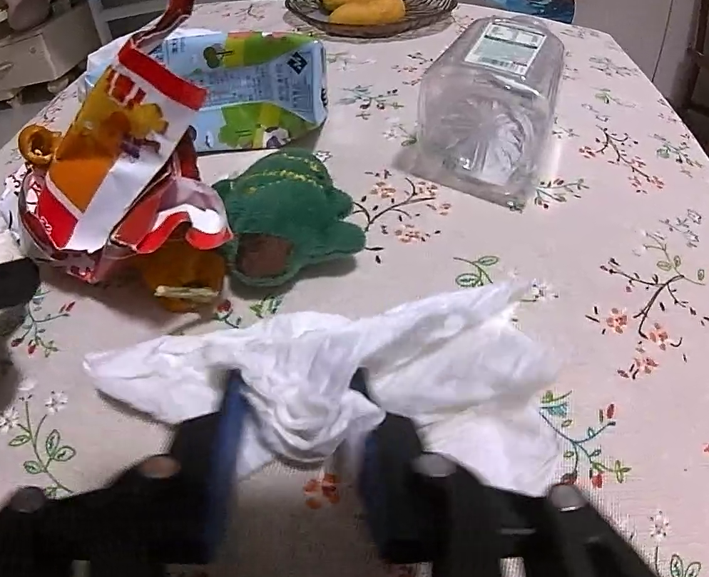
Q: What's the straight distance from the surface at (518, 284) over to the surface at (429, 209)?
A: 5.1 cm
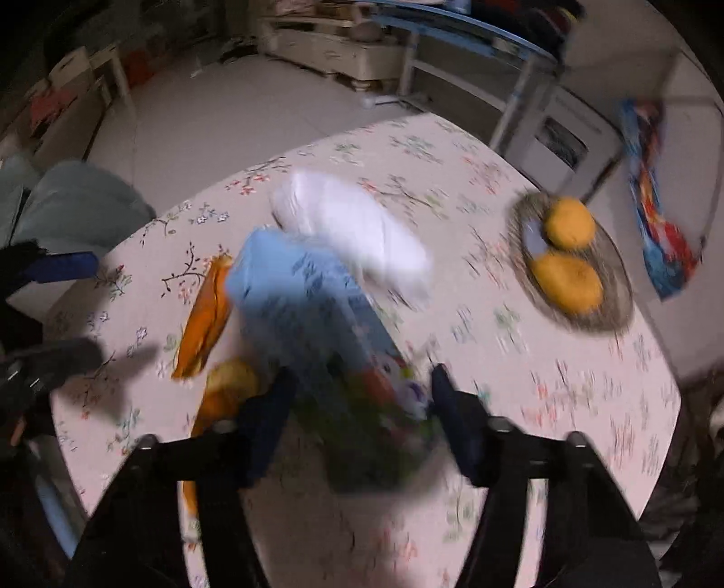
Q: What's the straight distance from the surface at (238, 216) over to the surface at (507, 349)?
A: 21.1 cm
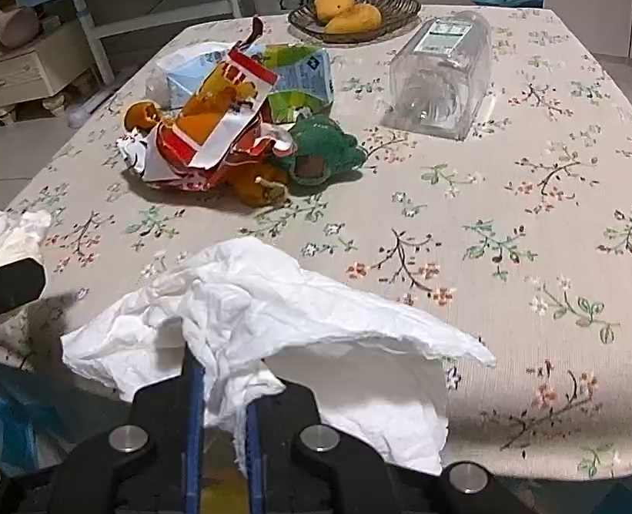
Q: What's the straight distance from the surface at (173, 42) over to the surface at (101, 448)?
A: 57.5 cm
